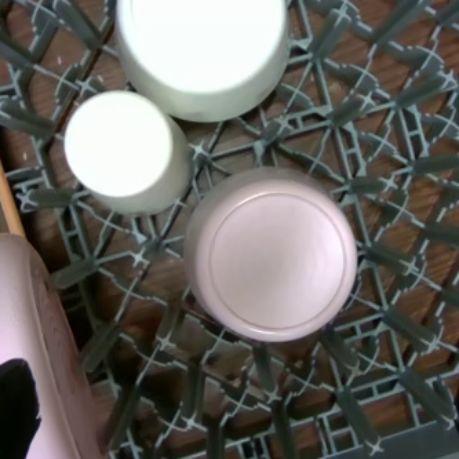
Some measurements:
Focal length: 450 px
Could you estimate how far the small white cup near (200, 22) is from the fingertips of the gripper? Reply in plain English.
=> Measured at the fingertips, my distance to the small white cup near (200, 22) is 22.0 centimetres.
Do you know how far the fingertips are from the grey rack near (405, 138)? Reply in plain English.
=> The Euclidean distance from the gripper fingertips to the grey rack is 29.6 centimetres.
